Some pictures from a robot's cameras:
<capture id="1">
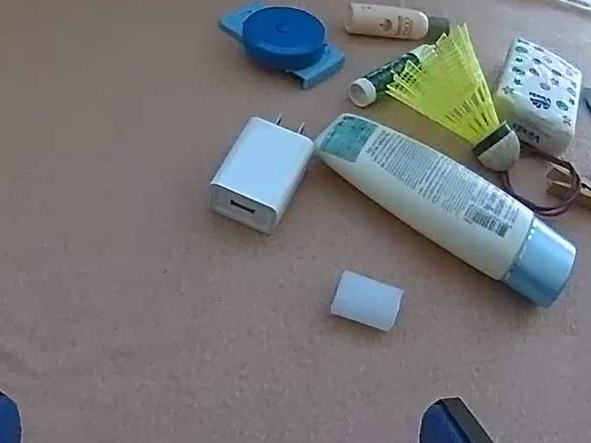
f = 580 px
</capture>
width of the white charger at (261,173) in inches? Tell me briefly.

roughly 1.4 inches

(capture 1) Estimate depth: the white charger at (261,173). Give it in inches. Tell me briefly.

Approximately 10.3 inches.

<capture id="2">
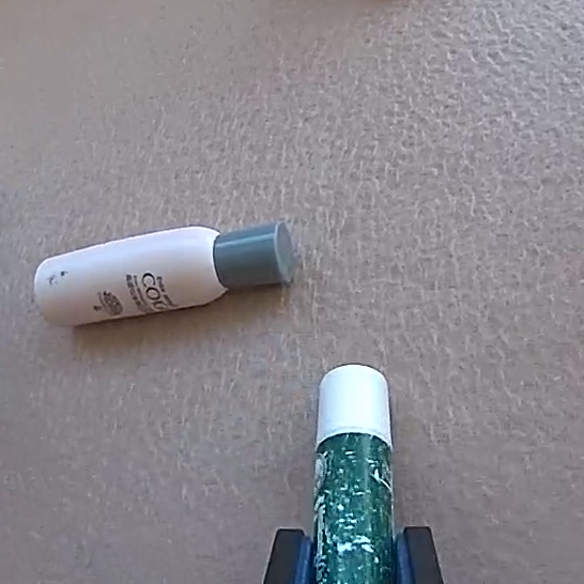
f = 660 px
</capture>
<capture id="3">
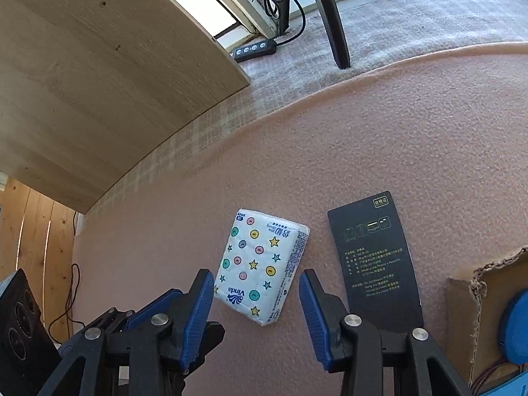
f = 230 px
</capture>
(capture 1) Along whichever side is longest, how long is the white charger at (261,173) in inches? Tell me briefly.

2.0 inches, roughly.

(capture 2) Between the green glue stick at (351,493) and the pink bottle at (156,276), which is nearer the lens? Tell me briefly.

Should be the green glue stick.

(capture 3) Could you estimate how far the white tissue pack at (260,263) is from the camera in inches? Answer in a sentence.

It's 6.2 inches away.

